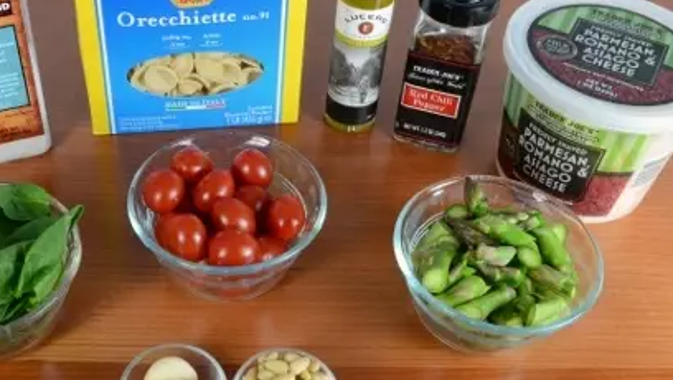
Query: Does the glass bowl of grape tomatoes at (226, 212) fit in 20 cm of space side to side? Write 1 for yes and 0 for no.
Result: 1
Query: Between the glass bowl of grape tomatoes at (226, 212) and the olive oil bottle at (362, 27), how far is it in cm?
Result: 15.2 cm.
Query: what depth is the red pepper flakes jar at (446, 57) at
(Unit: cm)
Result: 82.7 cm.
